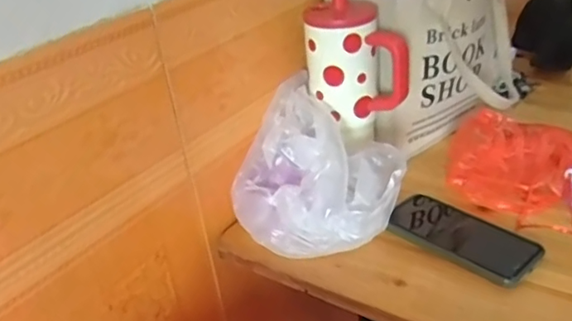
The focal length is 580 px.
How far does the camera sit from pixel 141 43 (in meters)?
0.55

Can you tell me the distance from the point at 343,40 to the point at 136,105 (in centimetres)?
23.9

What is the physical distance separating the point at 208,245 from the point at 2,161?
0.903 feet

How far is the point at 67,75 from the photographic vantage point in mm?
493

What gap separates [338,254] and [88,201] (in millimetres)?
261

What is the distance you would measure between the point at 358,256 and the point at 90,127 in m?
0.30

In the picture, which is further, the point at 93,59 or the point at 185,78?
the point at 185,78

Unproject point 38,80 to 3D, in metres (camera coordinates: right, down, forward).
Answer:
(-0.196, -0.063, 0.472)

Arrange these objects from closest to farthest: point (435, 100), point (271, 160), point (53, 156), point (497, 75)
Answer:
point (53, 156)
point (271, 160)
point (435, 100)
point (497, 75)

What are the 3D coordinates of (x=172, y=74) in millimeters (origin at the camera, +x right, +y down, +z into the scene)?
(-114, -86, 593)

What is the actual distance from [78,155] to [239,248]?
0.22m

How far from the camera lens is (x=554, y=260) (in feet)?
1.90

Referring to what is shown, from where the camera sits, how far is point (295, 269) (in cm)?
61.7

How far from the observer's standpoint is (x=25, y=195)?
0.48m

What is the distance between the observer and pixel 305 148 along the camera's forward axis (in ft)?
2.17

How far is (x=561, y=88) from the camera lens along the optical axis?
0.92m

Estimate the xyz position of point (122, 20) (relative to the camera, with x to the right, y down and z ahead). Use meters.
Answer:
(-0.146, -0.125, 0.529)

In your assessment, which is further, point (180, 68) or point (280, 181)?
point (280, 181)

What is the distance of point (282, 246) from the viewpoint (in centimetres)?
62.4

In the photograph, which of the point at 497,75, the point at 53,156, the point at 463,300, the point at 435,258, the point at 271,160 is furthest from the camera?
the point at 497,75

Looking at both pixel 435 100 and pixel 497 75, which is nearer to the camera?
pixel 435 100

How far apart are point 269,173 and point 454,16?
297 millimetres

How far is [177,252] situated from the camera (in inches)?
25.34
